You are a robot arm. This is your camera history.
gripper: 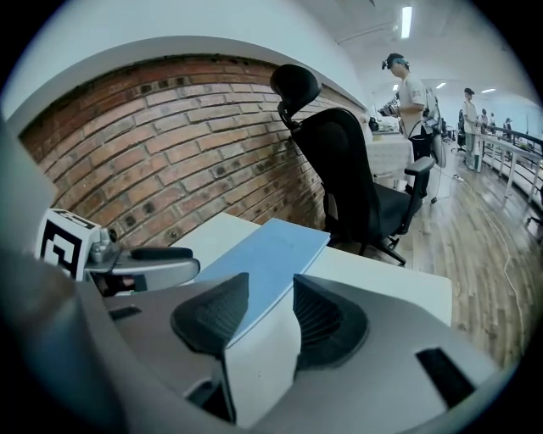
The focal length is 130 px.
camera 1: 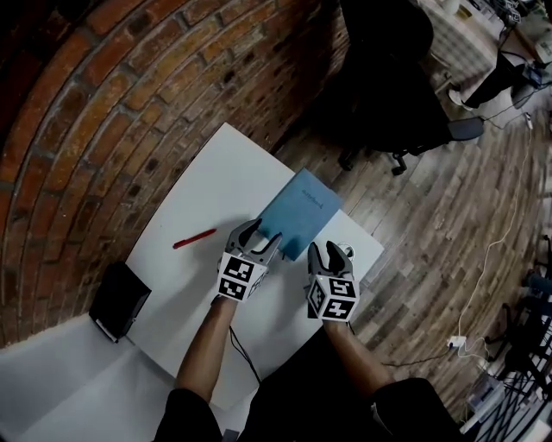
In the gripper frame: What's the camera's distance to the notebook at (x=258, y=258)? Around 21.0 cm
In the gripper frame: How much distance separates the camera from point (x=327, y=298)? Around 7.0 cm
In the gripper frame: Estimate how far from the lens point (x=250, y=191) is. Around 58.3 cm
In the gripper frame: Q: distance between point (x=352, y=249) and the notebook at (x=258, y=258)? Around 103.8 cm
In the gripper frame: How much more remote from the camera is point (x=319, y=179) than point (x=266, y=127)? Around 39.8 cm
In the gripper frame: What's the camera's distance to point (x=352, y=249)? Around 94.2 cm
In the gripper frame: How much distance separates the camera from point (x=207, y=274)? Around 21.2 cm
